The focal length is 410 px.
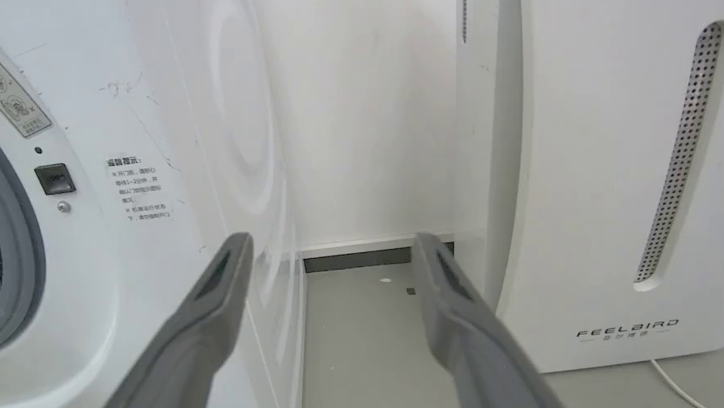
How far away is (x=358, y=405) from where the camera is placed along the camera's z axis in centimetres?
62.9

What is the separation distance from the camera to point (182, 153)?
26.8 cm

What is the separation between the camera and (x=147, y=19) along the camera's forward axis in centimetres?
23.9

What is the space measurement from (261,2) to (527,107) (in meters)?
0.49

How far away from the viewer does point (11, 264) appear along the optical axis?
0.977 feet

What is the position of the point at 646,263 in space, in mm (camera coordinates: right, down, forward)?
(362, 76, 541)

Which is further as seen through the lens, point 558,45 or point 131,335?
point 558,45

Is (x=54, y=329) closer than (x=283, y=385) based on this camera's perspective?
Yes

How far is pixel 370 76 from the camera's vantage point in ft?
2.50

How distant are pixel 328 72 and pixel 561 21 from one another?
0.44 meters

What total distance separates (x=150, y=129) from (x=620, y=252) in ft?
1.74

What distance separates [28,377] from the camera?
36.0cm

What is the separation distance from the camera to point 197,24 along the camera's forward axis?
334 millimetres

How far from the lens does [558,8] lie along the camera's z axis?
385mm

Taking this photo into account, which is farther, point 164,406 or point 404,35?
point 404,35

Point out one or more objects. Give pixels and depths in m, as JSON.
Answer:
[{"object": "white FEELBIRD appliance", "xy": [623, 135], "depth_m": 0.441}, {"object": "washing machine", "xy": [129, 175], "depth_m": 0.257}]

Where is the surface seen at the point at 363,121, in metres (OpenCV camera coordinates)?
(0.002, -0.159, 0.798)

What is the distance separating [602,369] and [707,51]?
1.526 feet
